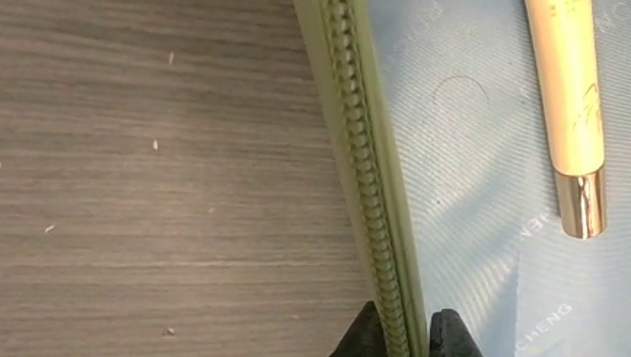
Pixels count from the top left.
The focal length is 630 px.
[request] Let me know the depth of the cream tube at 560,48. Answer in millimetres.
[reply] ~193 mm
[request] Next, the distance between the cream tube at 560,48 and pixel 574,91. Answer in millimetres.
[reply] ~16 mm
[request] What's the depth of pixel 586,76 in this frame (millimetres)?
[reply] ~198 mm
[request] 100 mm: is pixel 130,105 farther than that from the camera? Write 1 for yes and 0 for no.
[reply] 1
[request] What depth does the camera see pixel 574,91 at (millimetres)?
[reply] ~200 mm
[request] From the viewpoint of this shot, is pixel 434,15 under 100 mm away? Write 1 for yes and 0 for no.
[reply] 0
